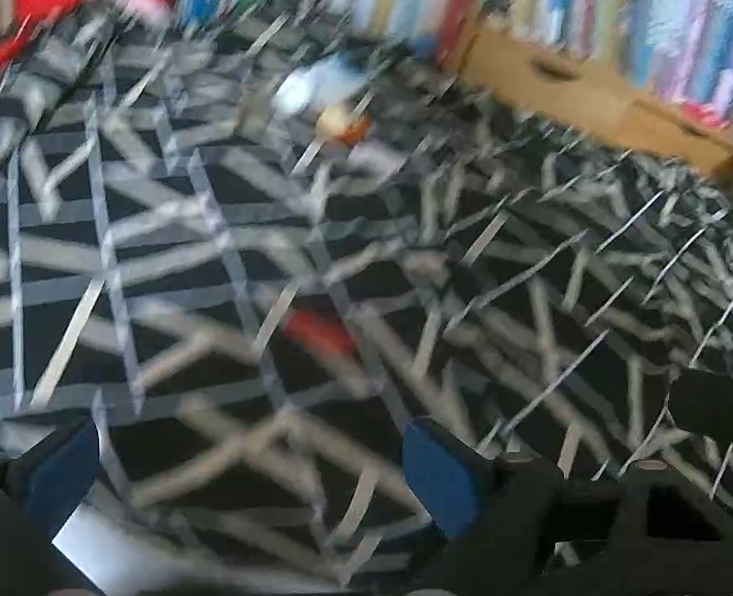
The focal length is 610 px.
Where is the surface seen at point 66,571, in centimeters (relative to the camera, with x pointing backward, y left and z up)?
(-6.1, 3.4, -3.3)

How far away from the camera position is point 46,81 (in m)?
0.486

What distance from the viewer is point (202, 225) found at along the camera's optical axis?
45.5 centimetres

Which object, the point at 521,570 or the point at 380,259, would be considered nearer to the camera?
the point at 521,570

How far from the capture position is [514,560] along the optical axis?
7.3cm

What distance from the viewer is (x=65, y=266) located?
15.29 inches

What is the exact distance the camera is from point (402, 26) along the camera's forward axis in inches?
30.60

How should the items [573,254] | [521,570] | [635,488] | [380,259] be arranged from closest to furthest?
[521,570]
[635,488]
[380,259]
[573,254]

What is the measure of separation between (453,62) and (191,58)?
0.341m

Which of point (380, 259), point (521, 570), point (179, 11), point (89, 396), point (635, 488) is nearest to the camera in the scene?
point (521, 570)

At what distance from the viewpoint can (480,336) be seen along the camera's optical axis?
0.453 meters

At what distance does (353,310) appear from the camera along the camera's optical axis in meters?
0.435

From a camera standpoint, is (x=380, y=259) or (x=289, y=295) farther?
(x=380, y=259)

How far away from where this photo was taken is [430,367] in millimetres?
420

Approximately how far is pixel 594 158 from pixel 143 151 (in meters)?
0.558

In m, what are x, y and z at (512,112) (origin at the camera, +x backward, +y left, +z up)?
(-0.765, -0.198, 0.239)

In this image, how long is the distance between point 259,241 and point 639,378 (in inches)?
13.03

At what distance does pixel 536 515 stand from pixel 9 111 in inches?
20.82

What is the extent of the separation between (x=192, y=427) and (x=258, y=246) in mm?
166

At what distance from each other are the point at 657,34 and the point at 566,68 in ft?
0.496

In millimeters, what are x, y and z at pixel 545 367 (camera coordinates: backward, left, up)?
(-455, -138, -53)

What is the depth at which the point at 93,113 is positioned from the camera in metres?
0.525

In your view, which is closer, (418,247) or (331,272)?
(331,272)
